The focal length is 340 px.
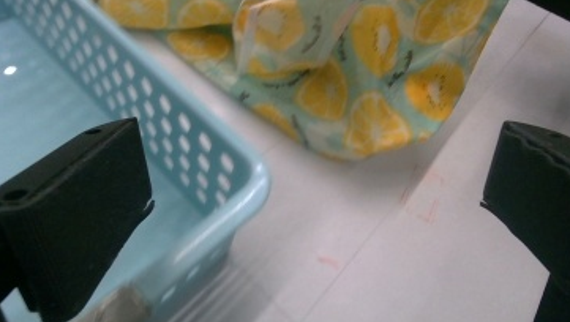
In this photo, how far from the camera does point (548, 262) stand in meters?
0.068

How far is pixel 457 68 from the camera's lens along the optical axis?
0.721 feet

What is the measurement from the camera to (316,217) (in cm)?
22.6

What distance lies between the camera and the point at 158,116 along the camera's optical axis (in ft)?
0.584

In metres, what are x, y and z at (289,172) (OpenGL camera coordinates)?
(0.003, -0.008, -0.242)

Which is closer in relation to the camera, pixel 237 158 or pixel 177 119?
pixel 237 158

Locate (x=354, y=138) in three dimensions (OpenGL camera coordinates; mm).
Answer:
(45, 15, -221)

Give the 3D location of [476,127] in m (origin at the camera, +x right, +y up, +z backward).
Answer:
(0.174, 0.031, -0.306)

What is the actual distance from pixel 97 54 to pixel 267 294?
16.5 cm

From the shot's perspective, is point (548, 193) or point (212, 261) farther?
point (212, 261)

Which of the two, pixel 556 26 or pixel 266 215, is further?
pixel 556 26

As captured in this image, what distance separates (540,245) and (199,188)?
0.508 ft

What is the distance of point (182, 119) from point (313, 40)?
0.099m

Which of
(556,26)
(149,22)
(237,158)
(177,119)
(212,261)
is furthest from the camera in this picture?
(556,26)

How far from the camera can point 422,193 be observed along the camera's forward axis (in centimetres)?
25.3

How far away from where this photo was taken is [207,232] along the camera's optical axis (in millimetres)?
121

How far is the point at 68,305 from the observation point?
63mm

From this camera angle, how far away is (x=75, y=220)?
64mm

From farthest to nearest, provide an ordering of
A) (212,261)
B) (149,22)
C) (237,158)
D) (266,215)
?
(149,22) → (266,215) → (212,261) → (237,158)

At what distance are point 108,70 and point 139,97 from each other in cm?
3.1

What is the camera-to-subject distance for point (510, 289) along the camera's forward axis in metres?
0.220

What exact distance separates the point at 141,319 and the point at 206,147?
0.079m

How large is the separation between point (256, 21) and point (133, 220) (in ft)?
0.578
